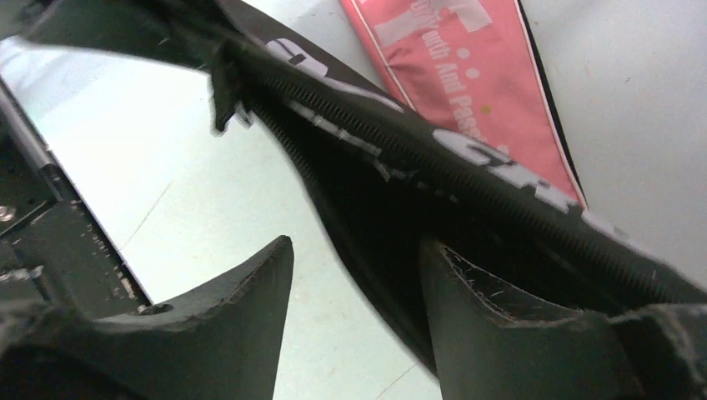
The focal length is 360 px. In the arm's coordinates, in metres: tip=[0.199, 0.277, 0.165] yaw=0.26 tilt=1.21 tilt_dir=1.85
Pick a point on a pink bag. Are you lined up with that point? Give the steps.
Pink bag: pixel (448, 46)
Spot straight below the gripper: (354, 243)
Offset right in the image ≈ 0.079 m
Offset up in the image ≈ 0.211 m
Image right, in the arm's axes = (cos(yaw), sin(yaw)) = (cos(0.26), sin(0.26)) = (0.966, 0.257)
Image up, in the arm's axes = (-sin(yaw), cos(yaw)) = (-0.257, 0.966)
Move = offset right × image right + offset up × image up = 0.079 × (0.966, 0.257) + 0.211 × (-0.257, 0.966) = (0.022, 0.224) m
Goal = tip + move = (0.199, 0.277) + (0.022, 0.224) = (0.221, 0.501) m
Distance to move = √(0.022² + 0.224²) = 0.225 m
Lined up (within 0.02 m)? 0.225 ≥ 0.02, so no
